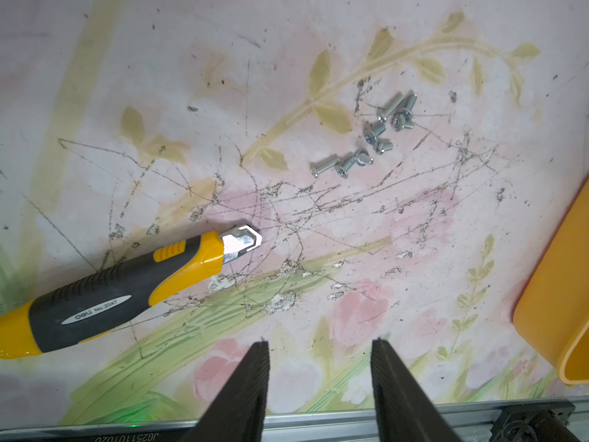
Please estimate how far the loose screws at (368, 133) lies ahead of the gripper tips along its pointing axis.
Looks like 126 mm.
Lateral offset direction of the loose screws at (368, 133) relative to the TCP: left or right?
It's right for the loose screws at (368, 133).
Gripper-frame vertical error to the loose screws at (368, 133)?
It's 56 mm up.
